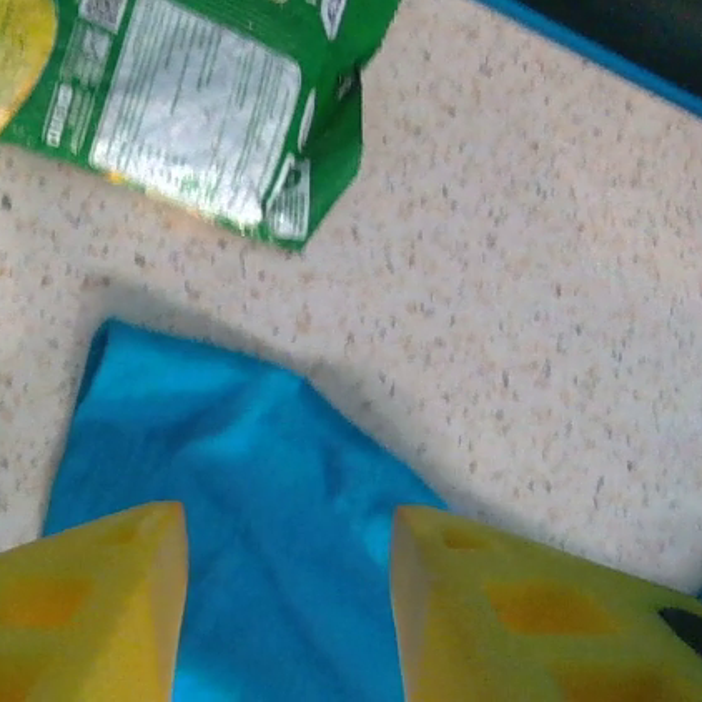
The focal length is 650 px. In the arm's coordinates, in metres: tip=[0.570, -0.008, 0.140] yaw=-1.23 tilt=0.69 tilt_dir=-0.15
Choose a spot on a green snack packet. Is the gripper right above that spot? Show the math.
Green snack packet: at (195, 87)
Going straight down, the gripper lands at: (153, 454)
Error right in the picture ≈ 0.006 m
Error up in the picture ≈ 0.112 m
Picture right, in the arm's axes = (cos(yaw), sin(yaw)) = (cos(-1.23), sin(-1.23)) = (0.334, -0.942)
Picture up, in the arm's axes = (-sin(yaw), cos(yaw)) = (0.942, 0.334)
Move = error right * picture right + error up * picture up = 0.006 * (0.334, -0.942) + 0.112 * (0.942, 0.334) = (0.108, 0.032) m
New position = tip + move = (0.570, -0.008) + (0.108, 0.032) = (0.678, 0.024) m
Distance to move = sqrt(0.108^2 + 0.032^2) = 0.113 m
Lined up (within 0.02 m)? 0.113 >= 0.02, so no
